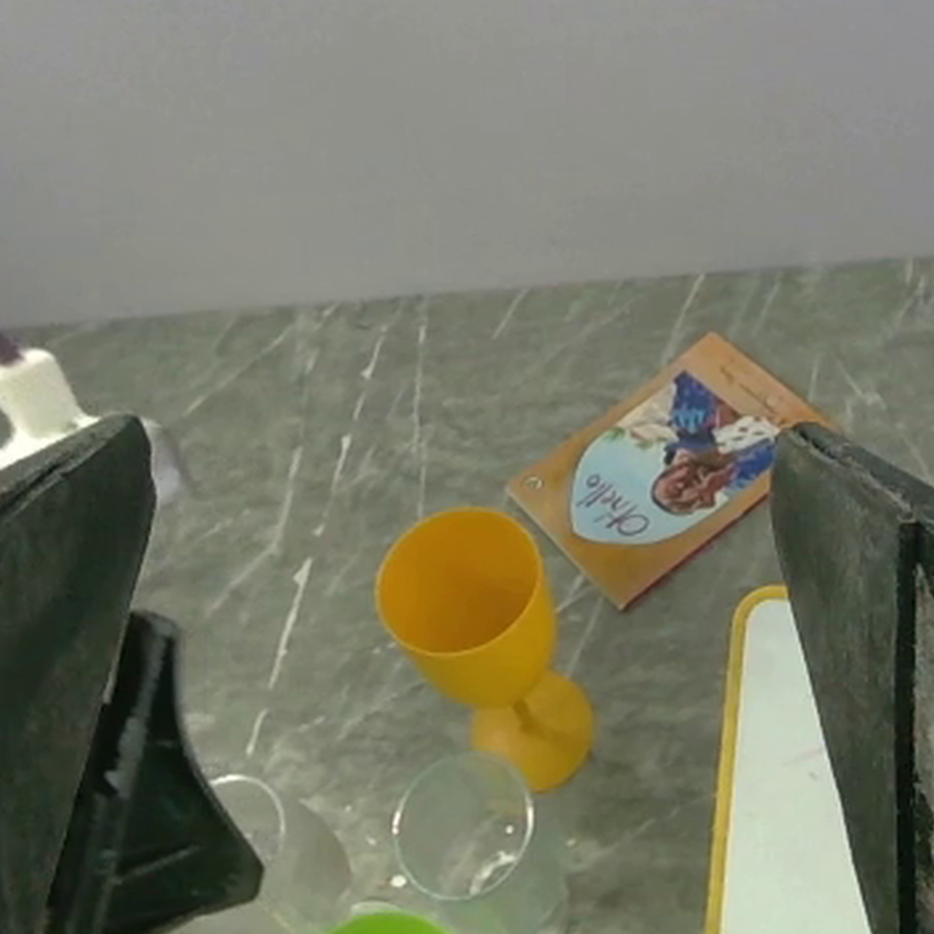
How far must the arm move sideways so the gripper is aligned with the yellow goblet? For the fingers to line up with the yellow goblet, the hand should shift 1.9 centimeters to the left.
I'd like the distance from the camera to the yellow goblet. From where the picture was taken, the yellow goblet is about 55.5 centimeters away.
Where does the white board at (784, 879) sit laterally compared with the fingertips? Measured left/right from the fingertips, the white board sits 13.0 centimeters to the right.
Along the viewing direction, how far away is the white board? The camera is separated from the white board by 46.1 centimeters.
